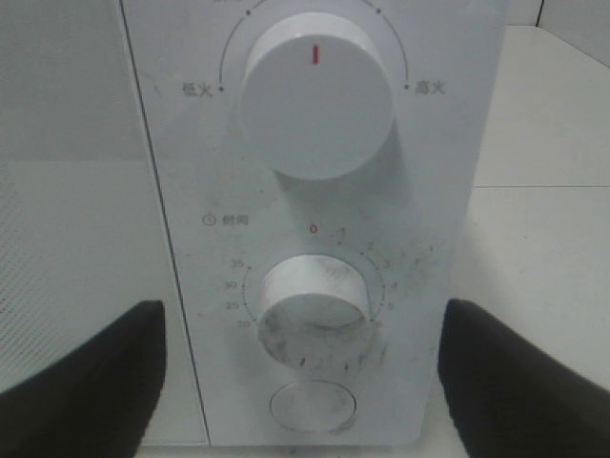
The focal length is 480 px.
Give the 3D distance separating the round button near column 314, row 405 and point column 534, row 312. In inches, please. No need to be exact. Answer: That's roughly 7in.
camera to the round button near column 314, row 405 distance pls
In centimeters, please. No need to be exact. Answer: It's 20cm away.
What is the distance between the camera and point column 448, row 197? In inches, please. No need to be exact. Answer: I'd say 6in.
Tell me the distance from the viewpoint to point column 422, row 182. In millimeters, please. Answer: Depth: 141mm.
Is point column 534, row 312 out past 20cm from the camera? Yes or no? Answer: Yes
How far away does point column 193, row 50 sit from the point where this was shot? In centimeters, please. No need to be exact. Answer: Approximately 12cm.
